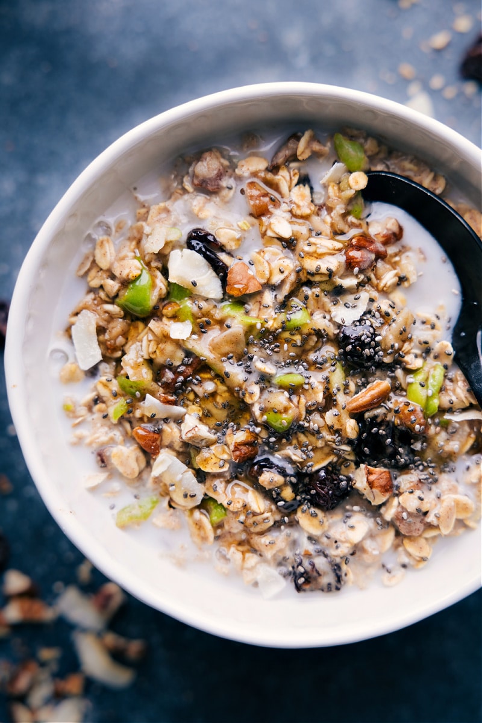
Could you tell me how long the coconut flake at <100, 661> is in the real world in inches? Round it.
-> 1 in
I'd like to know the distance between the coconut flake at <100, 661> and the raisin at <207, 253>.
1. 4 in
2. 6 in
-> 2. 6 in
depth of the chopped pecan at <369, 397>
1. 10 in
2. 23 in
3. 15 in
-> 1. 10 in
